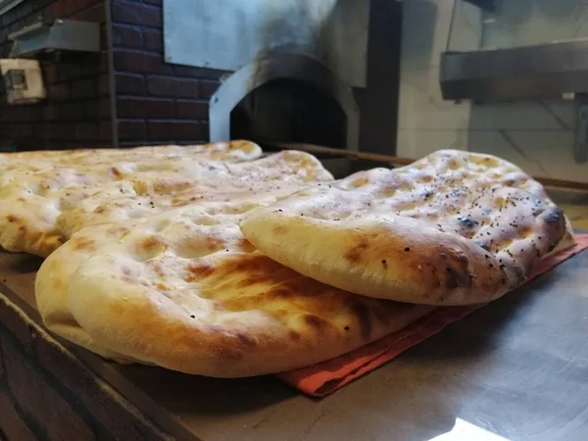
<question>How far do you reckon the golden flatbread seen at (417, 229) is from the naan bread seen at (203, 296)? A rough figure will do.</question>
<answer>16 cm</answer>
<question>How far do you reckon the surface at (176, 355) is from the surface at (435, 313)? A rough figure will do.</question>
<answer>20 cm</answer>
<question>How far do you reckon the surface at (571, 331) is from the surface at (370, 348)? A rough figure will do.</question>
<answer>16 cm</answer>
<question>Camera-to-golden flatbread seen at (417, 229) range? A rough figure will do.</question>
<answer>58 cm</answer>
